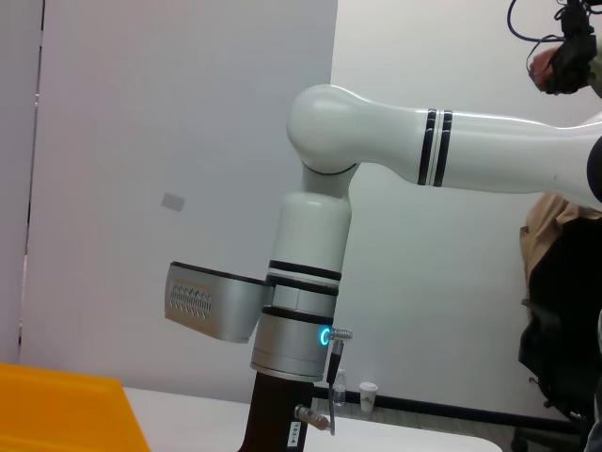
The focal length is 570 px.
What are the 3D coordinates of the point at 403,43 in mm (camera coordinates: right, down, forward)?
(445, -759, 2369)

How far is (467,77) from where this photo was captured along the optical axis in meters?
2.369

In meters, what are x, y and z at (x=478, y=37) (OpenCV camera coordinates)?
(0.747, -0.778, 2.351)

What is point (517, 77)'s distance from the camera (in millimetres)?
2359

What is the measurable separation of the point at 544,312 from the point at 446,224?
56.7cm

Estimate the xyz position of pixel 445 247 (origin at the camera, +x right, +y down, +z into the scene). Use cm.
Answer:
(67.1, 8.4, 255.7)

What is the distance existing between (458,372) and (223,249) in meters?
2.118

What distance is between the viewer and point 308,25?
770 millimetres

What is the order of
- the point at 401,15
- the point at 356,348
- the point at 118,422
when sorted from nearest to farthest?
the point at 118,422, the point at 401,15, the point at 356,348

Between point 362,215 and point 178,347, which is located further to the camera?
point 362,215

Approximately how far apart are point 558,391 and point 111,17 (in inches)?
79.35

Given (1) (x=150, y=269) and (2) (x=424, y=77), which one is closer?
(1) (x=150, y=269)

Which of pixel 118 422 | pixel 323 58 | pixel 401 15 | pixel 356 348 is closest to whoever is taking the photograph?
pixel 118 422

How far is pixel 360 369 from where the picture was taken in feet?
8.741

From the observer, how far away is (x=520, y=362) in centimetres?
235.2

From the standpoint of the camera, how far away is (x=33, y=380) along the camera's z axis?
485 millimetres

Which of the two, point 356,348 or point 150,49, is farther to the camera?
point 356,348

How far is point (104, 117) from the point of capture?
31.24 inches

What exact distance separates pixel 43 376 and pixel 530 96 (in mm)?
2314

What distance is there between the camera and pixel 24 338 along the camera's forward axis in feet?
2.691

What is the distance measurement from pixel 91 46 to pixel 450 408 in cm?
243.6

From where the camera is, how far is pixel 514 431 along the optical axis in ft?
8.687

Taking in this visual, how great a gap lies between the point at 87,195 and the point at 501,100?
6.553 feet
